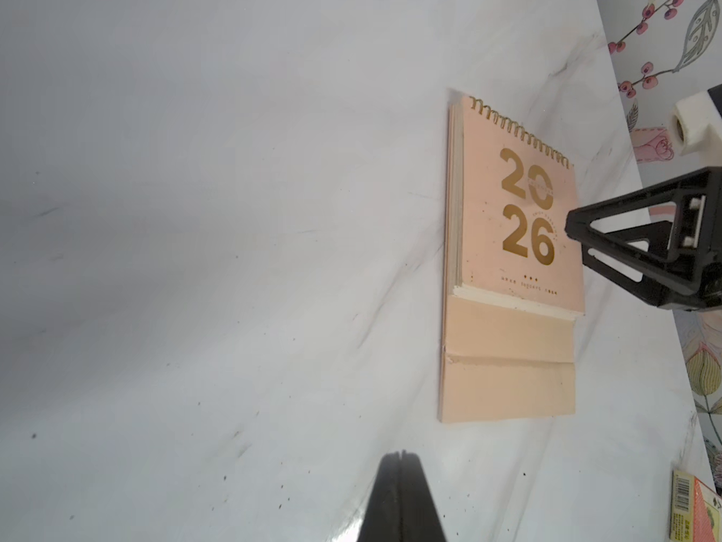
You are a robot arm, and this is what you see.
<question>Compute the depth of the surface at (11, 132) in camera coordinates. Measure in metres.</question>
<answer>0.146 metres.</answer>
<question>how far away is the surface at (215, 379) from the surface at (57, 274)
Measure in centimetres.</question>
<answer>6.7 centimetres.</answer>
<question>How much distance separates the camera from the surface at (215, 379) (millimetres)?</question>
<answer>166 millimetres.</answer>
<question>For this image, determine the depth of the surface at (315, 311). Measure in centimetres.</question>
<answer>19.2 centimetres.</answer>
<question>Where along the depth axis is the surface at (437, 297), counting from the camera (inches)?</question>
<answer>9.2 inches.</answer>
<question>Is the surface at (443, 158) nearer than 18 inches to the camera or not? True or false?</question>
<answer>True.</answer>
